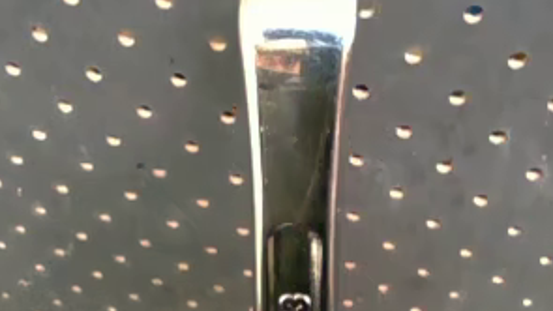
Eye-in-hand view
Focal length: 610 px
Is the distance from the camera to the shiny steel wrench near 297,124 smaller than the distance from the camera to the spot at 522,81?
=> Yes.
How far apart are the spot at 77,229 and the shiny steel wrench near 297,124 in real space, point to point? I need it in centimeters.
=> Approx. 17.4 centimeters.
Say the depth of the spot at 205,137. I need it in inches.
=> Approx. 7.3 inches.
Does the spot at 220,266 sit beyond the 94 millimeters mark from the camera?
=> Yes.
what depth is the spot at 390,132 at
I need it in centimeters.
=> Approx. 17.3 centimeters.
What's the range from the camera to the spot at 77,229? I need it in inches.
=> Approx. 9.1 inches.
